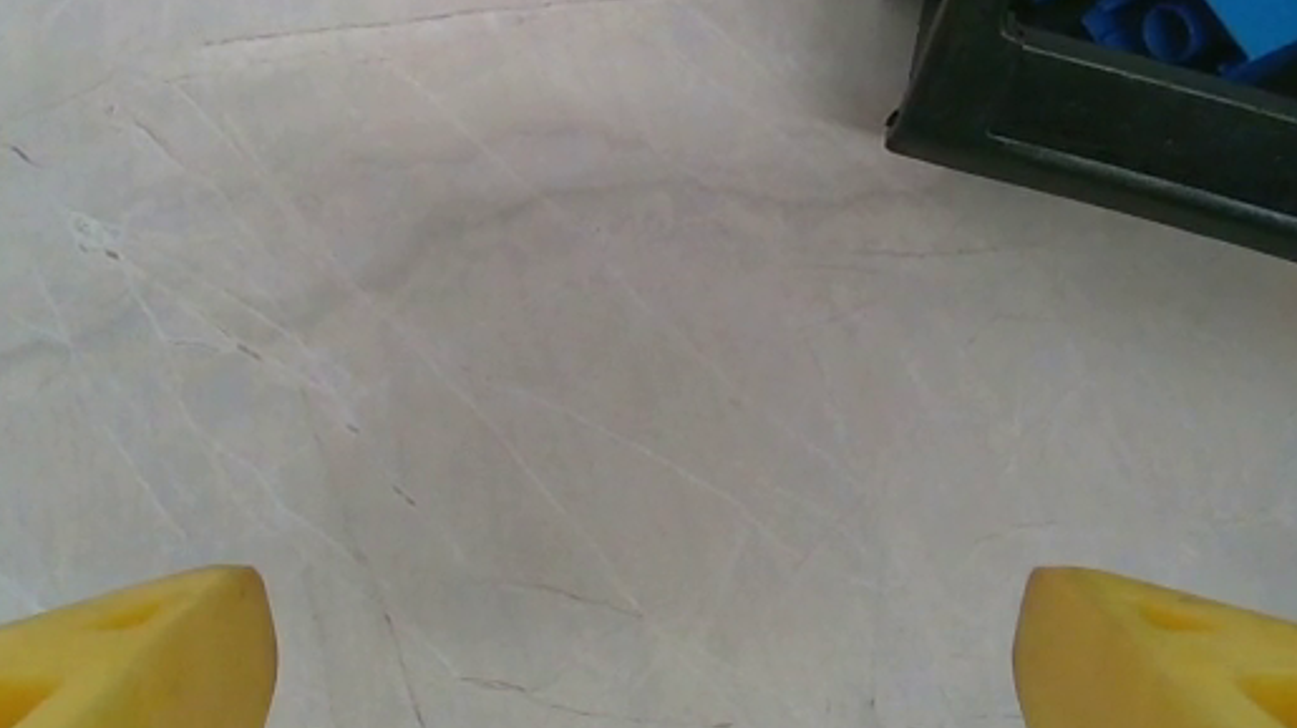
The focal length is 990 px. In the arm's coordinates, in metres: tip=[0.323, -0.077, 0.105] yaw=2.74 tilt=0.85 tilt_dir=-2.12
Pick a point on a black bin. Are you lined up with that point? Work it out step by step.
Black bin: at (1159, 134)
Going straight down, the gripper lands at: (563, 637)
Error right in the picture ≈ 0.102 m
Error up in the picture ≈ 0.083 m
Picture right, in the arm's axes = (cos(yaw), sin(yaw)) = (cos(2.74), sin(2.74)) = (-0.920, 0.391)
Picture up, in the arm's axes = (-sin(yaw), cos(yaw)) = (-0.391, -0.920)
Move = error right * picture right + error up * picture up = 0.102 * (-0.920, 0.391) + 0.083 * (-0.391, -0.920) = (-0.126, -0.036) m
Target = tip + move = (0.323, -0.077) + (-0.126, -0.036) = (0.197, -0.113) m
Distance to move = sqrt((-0.126)^2 + (-0.036)^2) = 0.131 m
Lined up (within 0.02 m)? 0.131 >= 0.02, so no
